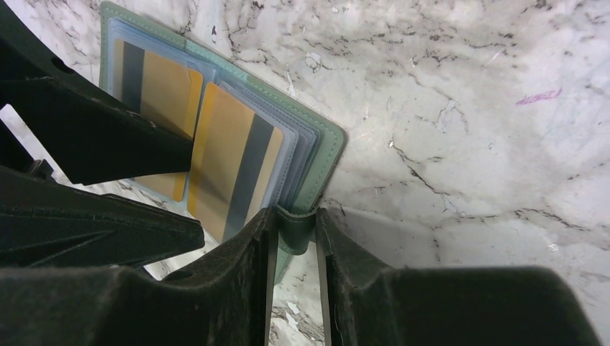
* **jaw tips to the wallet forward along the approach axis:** 0.021 m.
